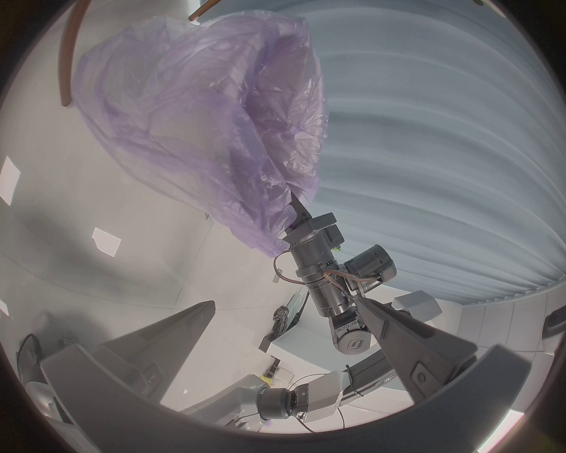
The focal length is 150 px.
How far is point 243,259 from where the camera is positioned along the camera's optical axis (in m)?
0.76

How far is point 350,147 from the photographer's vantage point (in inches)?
16.96

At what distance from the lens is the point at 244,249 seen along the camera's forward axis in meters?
0.74

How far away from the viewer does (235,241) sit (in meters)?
0.67

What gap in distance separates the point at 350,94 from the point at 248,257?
0.80 m

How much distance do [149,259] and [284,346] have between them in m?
1.51

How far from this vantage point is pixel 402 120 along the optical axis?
1.058 ft

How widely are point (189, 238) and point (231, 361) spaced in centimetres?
103.3

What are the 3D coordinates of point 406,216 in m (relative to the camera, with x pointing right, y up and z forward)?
(0.609, 0.056, 0.624)

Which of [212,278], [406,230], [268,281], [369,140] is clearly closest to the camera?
[369,140]

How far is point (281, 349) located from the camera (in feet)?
4.05

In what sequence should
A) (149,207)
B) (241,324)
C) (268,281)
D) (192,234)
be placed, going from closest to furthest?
(149,207) < (192,234) < (241,324) < (268,281)

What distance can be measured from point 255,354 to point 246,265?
3.801 ft

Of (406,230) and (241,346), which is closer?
(406,230)

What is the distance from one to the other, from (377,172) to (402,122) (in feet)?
0.74

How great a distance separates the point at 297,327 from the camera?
1856 millimetres

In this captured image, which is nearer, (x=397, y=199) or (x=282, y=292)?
(x=397, y=199)

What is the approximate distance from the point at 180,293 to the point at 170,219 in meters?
0.27

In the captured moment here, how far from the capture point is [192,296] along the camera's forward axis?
507 mm

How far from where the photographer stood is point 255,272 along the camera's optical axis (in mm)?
889

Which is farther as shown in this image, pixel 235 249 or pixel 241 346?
pixel 241 346

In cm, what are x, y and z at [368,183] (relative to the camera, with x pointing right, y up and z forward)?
(35.1, 17.9, 56.1)

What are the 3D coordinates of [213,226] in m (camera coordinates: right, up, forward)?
(-0.261, 0.005, 0.545)
